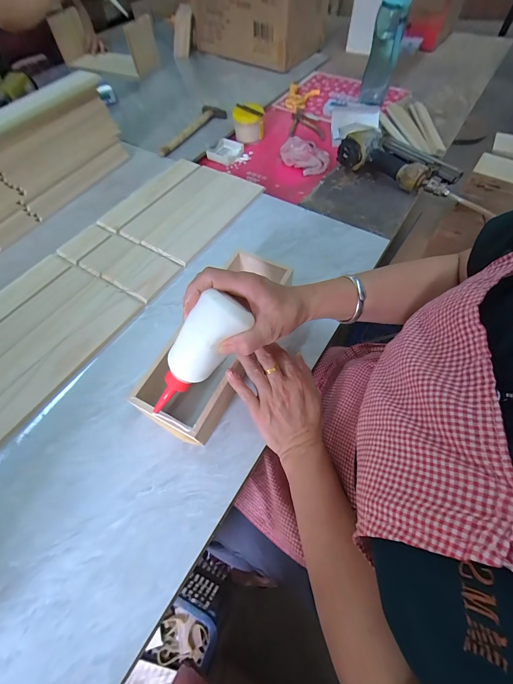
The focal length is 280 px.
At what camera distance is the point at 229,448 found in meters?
0.363

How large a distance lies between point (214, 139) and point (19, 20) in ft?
2.800

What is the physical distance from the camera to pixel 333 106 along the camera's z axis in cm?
80.5

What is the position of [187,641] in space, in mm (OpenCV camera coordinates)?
(-187, 816, 764)

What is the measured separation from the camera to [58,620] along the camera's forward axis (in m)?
0.286

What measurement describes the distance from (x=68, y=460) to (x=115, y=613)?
17.4cm

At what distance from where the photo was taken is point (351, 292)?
1.077 ft

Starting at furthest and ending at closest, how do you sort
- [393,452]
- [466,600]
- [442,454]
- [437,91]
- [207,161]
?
[437,91] → [207,161] → [393,452] → [442,454] → [466,600]

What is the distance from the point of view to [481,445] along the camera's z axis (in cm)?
14.9

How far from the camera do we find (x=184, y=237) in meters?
0.545

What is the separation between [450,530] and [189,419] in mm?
308

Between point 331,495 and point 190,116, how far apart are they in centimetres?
108.6

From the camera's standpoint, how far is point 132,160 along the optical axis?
71.5 cm

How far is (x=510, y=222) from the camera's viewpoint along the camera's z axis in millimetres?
269

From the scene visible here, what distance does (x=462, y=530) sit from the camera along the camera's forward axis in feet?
0.437

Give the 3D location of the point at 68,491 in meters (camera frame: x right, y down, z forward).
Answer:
(-0.229, 0.182, 0.343)

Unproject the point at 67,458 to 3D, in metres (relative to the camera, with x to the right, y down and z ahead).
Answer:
(-0.242, 0.150, 0.361)

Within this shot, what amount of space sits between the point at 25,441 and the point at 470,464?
1.567ft

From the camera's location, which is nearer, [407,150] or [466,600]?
[466,600]

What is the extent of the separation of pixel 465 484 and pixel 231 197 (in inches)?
25.05

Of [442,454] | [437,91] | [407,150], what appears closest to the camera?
[442,454]

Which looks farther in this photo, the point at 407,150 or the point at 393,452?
the point at 407,150

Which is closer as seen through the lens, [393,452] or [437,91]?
[393,452]
